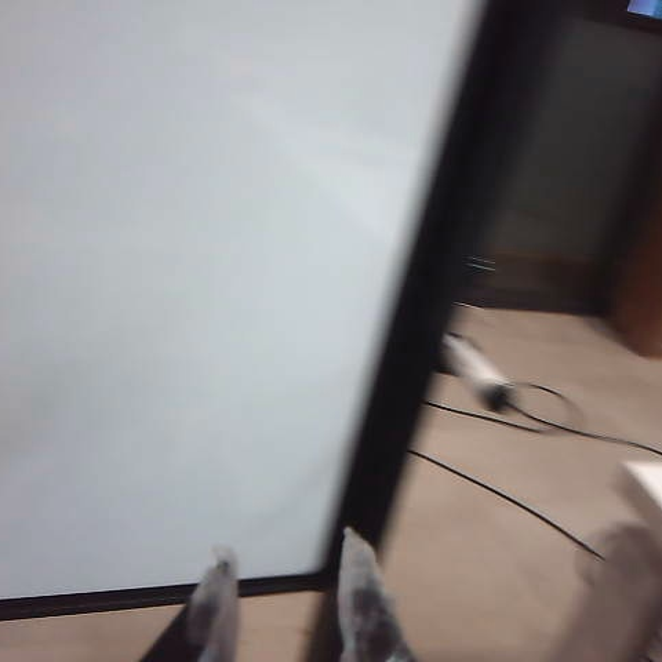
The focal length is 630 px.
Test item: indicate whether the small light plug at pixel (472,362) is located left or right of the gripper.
right
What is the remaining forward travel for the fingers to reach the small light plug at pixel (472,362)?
approx. 208 millimetres
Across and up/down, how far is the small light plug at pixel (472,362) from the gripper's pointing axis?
69 millimetres right, 103 millimetres down
